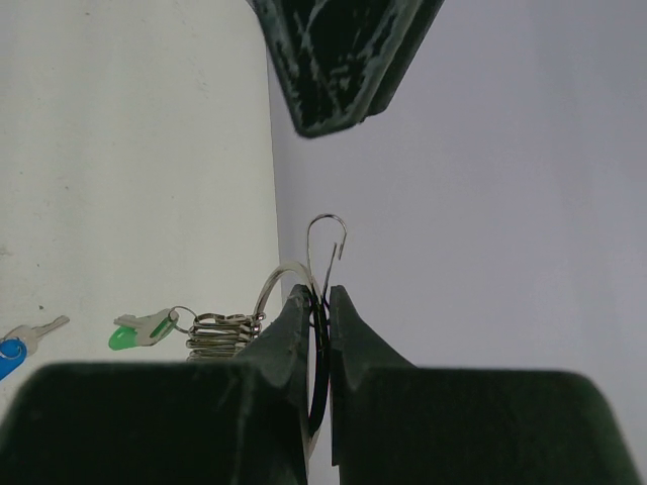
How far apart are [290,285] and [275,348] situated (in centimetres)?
70.1

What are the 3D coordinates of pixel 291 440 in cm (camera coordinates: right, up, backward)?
(-0.5, -3.1, -6.1)

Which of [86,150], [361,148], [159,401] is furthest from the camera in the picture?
[361,148]

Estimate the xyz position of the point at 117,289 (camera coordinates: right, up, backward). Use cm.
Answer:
(-21.3, -4.5, -40.2)

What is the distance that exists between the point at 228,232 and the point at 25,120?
1.037 feet

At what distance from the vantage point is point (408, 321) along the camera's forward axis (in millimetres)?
711

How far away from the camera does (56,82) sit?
0.364 meters

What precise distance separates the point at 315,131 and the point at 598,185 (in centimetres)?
71.5

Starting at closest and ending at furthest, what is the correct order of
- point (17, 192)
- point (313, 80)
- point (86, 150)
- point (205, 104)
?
point (313, 80)
point (17, 192)
point (86, 150)
point (205, 104)

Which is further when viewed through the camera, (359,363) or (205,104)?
(205,104)

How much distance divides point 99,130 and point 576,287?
0.704 meters

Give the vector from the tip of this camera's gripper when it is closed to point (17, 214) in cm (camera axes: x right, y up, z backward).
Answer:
(-24.8, 4.3, -16.7)

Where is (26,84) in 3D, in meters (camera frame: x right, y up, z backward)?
(-0.258, 0.139, -0.337)

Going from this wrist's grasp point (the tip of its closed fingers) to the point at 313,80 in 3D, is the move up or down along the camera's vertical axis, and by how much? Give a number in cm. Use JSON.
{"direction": "up", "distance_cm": 4.8}

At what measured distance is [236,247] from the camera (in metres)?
0.632

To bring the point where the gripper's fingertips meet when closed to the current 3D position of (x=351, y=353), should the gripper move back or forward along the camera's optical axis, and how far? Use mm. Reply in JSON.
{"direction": "back", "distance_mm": 68}

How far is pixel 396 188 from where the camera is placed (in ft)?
2.437

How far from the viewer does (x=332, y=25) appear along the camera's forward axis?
68 mm

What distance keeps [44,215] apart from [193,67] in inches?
13.57

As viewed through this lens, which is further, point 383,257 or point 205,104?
point 383,257

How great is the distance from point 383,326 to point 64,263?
0.525 metres

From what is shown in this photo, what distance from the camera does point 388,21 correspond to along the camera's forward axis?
0.221 feet

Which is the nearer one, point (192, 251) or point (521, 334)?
point (192, 251)

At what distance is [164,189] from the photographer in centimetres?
48.7

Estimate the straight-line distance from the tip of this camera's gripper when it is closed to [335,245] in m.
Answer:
0.622

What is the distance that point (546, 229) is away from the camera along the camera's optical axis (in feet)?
2.137

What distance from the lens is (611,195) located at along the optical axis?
0.624 metres
